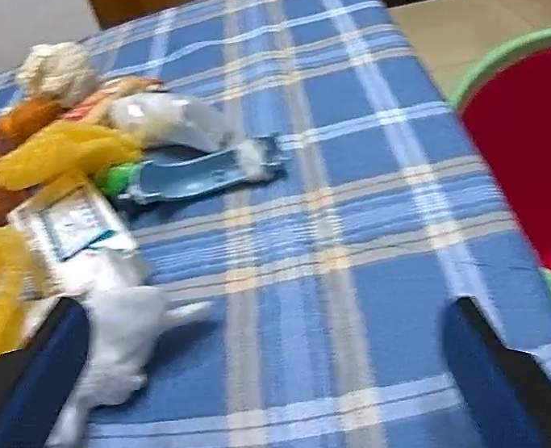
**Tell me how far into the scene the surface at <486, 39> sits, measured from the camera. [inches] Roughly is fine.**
52

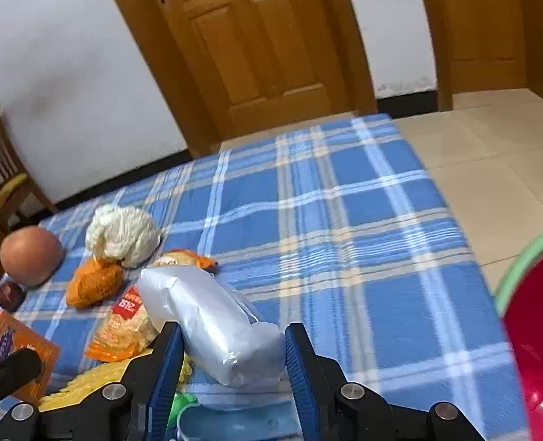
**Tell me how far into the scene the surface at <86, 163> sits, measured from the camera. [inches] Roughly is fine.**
63

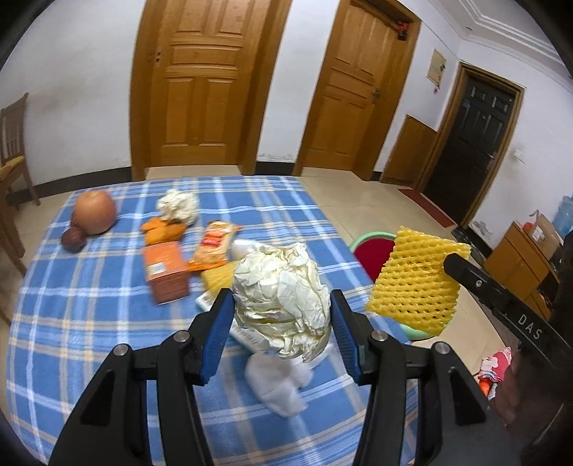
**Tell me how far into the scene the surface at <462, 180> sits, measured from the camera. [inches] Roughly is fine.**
77

